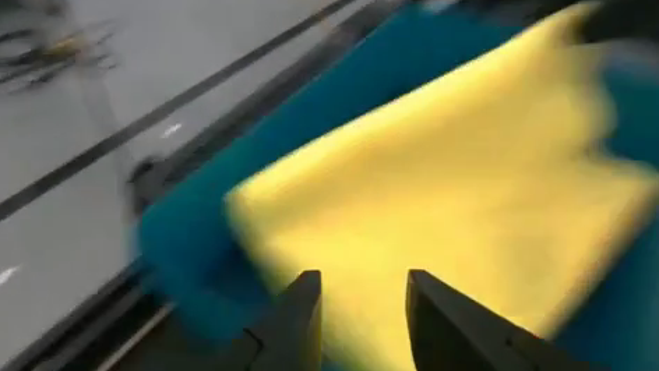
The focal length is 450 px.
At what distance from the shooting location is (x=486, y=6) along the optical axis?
44.5 centimetres

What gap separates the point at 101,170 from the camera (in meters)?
1.344

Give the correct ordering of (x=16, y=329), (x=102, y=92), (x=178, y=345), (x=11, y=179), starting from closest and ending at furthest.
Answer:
(x=178, y=345), (x=16, y=329), (x=11, y=179), (x=102, y=92)

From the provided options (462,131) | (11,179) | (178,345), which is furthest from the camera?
(11,179)

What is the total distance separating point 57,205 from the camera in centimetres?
124.4

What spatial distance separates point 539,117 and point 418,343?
194 mm

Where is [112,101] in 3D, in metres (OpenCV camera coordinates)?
(-0.766, -0.296, 1.604)

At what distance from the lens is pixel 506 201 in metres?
0.241

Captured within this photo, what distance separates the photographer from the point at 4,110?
154.1cm

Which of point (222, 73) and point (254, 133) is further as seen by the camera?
point (222, 73)

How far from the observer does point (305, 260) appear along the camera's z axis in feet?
0.703

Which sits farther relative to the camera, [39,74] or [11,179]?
[39,74]

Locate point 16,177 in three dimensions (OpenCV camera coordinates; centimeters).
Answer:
(-92.2, -2.2, 131.3)

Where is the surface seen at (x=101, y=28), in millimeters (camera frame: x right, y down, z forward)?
(-981, -672, 1968)

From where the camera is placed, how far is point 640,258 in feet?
0.704

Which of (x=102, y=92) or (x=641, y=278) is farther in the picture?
(x=102, y=92)

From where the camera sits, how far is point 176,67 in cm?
177.7

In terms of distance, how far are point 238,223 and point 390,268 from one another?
0.083 m

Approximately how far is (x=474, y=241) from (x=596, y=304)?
66mm

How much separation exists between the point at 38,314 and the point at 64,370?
1014mm

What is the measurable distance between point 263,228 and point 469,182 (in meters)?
0.112

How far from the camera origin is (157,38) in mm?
1921
